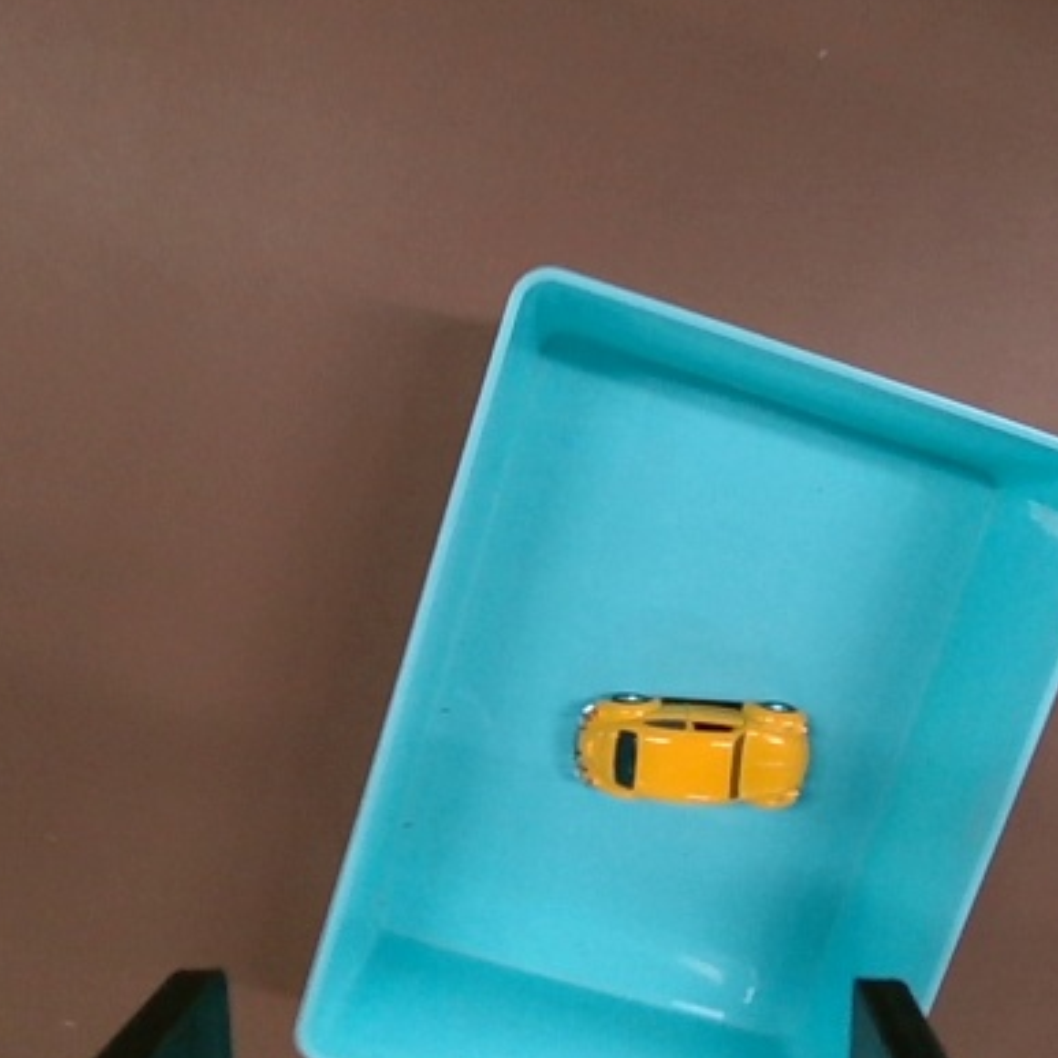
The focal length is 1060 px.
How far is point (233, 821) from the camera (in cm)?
50.4
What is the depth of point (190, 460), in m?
0.47
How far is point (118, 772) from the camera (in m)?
0.50
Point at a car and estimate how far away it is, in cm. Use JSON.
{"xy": [693, 750], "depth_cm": 46.5}
